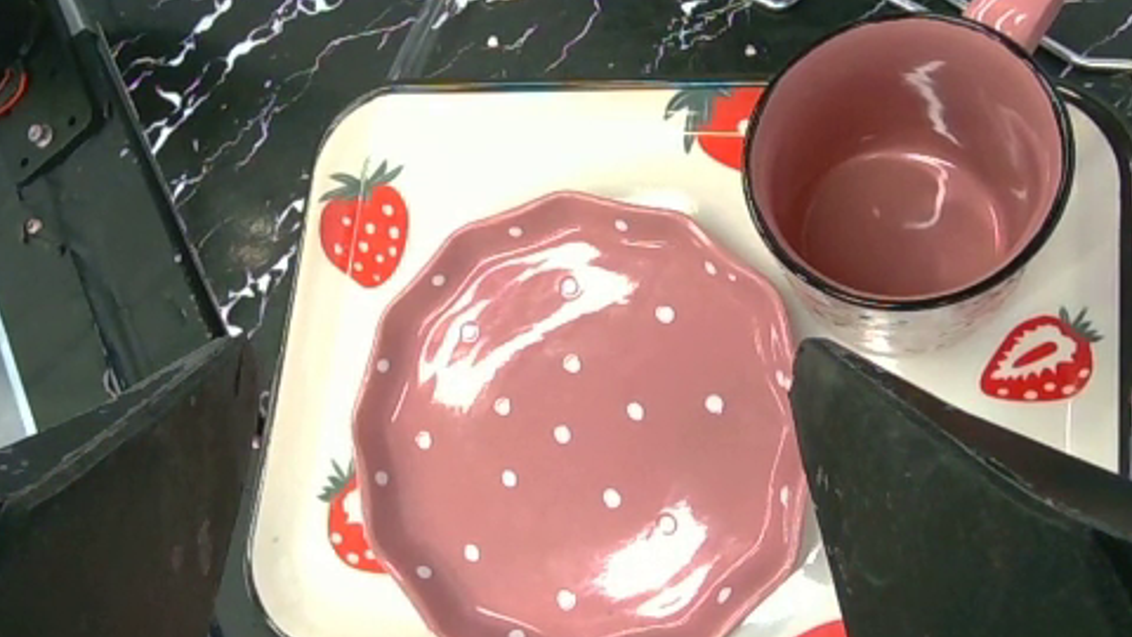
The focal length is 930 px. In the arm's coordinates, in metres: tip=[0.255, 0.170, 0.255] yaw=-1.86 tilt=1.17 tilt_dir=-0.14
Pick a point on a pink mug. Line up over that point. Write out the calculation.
Pink mug: at (909, 163)
Where the gripper would land: (732, 441)
Offset right in the image ≈ 0.076 m
Offset up in the image ≈ 0.104 m
Image right, in the arm's axes = (cos(yaw), sin(yaw)) = (cos(-1.86), sin(-1.86)) = (-0.285, -0.958)
Image up, in the arm's axes = (-sin(yaw), cos(yaw)) = (0.958, -0.285)
Move = offset right · image right + offset up · image up = 0.076 · (-0.285, -0.958) + 0.104 · (0.958, -0.285) = (0.078, -0.102) m
Target = tip + move = (0.255, 0.170) + (0.078, -0.102) = (0.333, 0.068) m
Distance to move = √(0.078² + (-0.102)²) = 0.128 m
Lined up before the move (within 0.02 m)? 0.128 ≥ 0.02, so no
